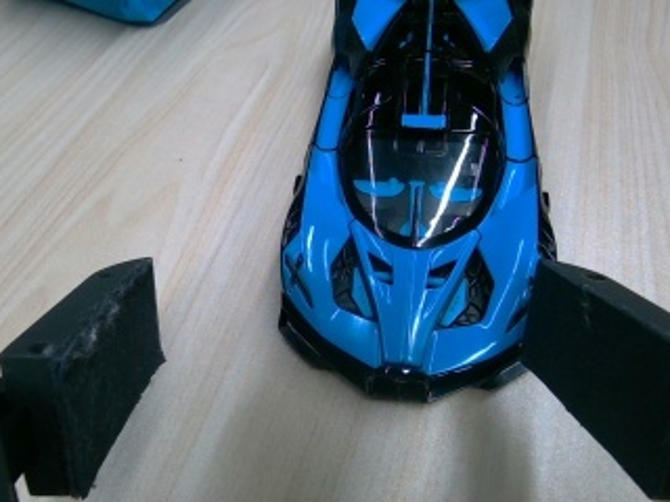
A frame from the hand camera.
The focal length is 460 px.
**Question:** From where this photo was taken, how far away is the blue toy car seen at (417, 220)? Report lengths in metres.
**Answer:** 0.110 m

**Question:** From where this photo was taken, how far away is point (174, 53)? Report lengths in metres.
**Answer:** 0.202 m

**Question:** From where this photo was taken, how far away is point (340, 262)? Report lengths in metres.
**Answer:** 0.120 m

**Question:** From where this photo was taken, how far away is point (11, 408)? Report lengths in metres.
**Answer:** 0.059 m

